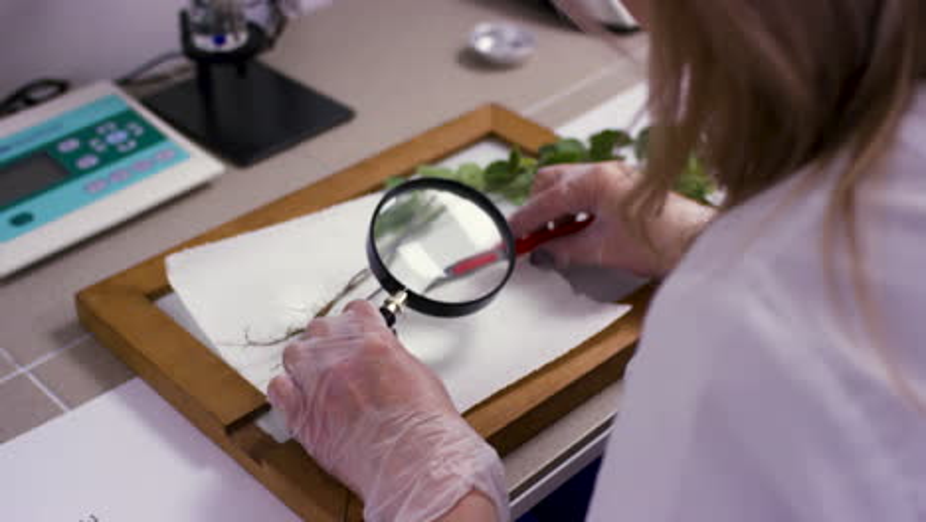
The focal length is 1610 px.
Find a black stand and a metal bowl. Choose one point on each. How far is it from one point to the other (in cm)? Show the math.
Black stand: at (244, 107), depth: about 144.7 cm
Metal bowl: at (501, 42), depth: about 154.0 cm
Offset across the image: about 24.4 cm
Depth offset = 154.0 - 144.7 = 9.3 cm
Total distance = sqrt(offset across the image^2 + depth offset^2) = sqrt(24.4^2 + 9.3^2) = 26.1 cm
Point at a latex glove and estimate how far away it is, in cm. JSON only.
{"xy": [608, 220], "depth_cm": 123.8}
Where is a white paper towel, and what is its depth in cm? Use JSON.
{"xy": [335, 252], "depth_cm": 124.1}
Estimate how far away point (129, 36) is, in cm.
152.2
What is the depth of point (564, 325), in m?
1.180
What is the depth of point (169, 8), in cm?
154.7
